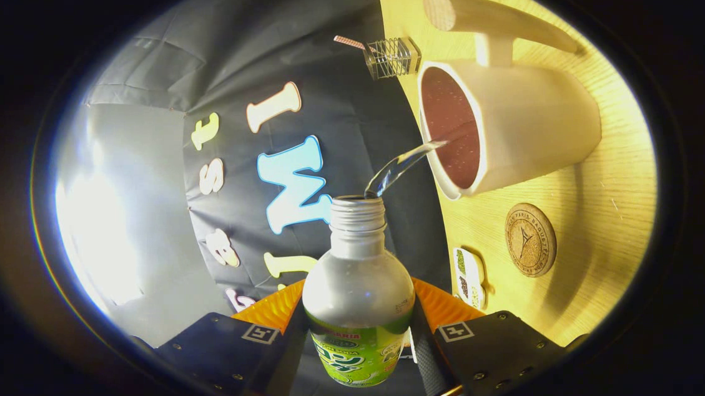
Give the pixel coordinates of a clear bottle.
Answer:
[356,295]

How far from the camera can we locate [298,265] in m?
0.734

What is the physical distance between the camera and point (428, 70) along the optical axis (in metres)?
0.075

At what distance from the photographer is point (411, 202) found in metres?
0.609

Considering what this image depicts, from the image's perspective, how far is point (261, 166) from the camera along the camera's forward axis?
0.751m

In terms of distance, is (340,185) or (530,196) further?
(340,185)

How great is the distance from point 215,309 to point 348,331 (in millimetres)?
1578

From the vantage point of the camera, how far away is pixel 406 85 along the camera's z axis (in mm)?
489

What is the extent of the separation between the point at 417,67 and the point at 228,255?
112.5 centimetres

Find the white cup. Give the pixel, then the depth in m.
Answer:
[516, 133], 0.052 m

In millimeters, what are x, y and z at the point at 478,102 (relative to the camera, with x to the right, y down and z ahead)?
(41, -36, 50)

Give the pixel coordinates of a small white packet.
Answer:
(469,277)

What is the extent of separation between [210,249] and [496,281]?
1228 millimetres

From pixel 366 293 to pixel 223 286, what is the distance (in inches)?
48.94

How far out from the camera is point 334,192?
672 millimetres

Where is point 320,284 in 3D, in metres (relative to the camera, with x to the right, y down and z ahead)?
(-0.017, 0.052, 0.097)

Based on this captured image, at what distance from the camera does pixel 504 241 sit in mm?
192

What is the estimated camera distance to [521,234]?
0.491ft

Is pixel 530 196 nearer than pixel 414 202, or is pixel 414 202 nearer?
pixel 530 196

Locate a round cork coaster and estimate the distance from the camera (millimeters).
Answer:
(530, 239), 134 millimeters

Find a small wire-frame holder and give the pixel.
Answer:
[391,57]

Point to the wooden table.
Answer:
[602,227]

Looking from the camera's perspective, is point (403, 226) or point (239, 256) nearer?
point (403, 226)
